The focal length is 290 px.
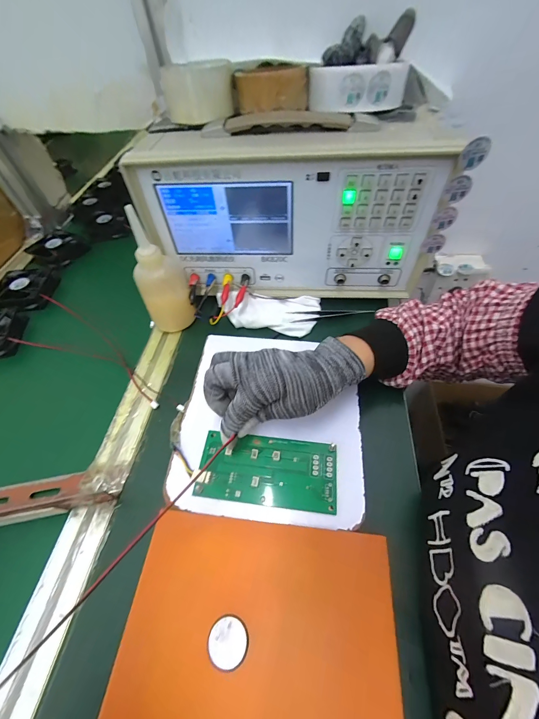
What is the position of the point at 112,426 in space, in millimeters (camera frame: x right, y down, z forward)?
(-186, 79, 349)

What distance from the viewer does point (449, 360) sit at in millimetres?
336

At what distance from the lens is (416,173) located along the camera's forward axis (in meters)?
0.301

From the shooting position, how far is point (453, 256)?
553 millimetres

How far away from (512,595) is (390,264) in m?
0.340

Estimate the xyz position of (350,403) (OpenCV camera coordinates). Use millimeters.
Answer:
(91, 50, 330)

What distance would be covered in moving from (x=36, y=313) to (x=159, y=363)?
25.4cm

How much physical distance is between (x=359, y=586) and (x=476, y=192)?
1.806ft

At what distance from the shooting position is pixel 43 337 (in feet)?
1.537

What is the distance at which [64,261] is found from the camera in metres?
0.542

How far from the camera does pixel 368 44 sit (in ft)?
1.045

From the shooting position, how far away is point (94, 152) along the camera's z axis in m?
0.869

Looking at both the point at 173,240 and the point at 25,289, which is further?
the point at 25,289

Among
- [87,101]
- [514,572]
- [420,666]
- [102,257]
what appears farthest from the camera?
[102,257]

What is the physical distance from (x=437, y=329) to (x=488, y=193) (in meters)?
0.314

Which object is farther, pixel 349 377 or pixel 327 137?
pixel 327 137

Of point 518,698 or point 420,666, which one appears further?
point 420,666

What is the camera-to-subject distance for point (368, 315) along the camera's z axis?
1.359 feet

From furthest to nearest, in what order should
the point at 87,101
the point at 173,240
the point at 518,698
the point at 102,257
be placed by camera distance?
the point at 102,257 → the point at 87,101 → the point at 173,240 → the point at 518,698

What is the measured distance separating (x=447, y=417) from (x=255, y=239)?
82.7 cm

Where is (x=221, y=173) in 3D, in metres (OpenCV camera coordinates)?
(-0.052, -0.199, 0.315)

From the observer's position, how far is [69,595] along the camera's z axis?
25.4 centimetres

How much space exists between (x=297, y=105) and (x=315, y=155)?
10.2 centimetres
